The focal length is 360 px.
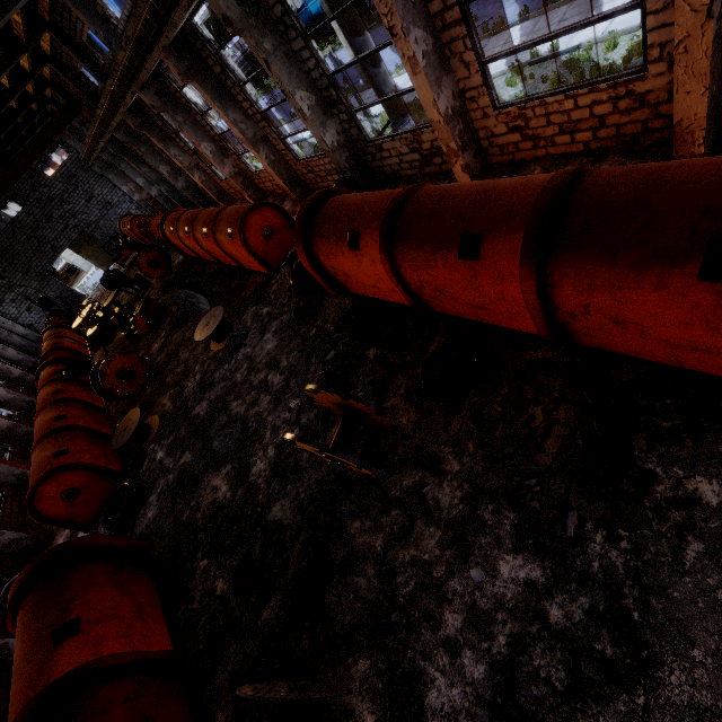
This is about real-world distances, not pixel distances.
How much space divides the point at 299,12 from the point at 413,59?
36840 mm

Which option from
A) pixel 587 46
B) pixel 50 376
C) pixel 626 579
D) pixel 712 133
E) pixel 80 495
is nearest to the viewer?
pixel 626 579

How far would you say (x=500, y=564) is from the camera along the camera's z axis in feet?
16.3

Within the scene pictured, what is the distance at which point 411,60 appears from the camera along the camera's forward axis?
7340 mm

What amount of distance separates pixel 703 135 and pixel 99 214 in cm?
4544

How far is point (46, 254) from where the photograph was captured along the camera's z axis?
3466 centimetres

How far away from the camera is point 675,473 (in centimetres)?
440

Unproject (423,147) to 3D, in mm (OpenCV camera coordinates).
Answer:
(1776, -6065, 10242)

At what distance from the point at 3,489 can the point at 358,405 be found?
1853cm

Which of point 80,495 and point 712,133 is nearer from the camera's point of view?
point 712,133

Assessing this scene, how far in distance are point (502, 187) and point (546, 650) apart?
618cm

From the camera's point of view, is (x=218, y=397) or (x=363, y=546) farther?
(x=218, y=397)

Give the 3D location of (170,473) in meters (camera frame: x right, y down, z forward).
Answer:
(-5.82, 3.44, 11.05)

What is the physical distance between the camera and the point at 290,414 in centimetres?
912

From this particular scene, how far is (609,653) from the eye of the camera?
3.96 m

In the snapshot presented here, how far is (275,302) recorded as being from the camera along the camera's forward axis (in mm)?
12664

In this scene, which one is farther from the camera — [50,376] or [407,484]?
[50,376]

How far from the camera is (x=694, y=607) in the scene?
12.4ft

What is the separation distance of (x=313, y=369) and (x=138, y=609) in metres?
6.47

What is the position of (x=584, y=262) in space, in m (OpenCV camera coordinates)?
(2.79, -1.23, 4.49)

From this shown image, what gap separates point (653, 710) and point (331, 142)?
44.2 feet

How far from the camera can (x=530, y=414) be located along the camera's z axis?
569cm

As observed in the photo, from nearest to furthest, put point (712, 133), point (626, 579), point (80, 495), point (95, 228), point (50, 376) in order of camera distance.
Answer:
1. point (626, 579)
2. point (712, 133)
3. point (80, 495)
4. point (50, 376)
5. point (95, 228)
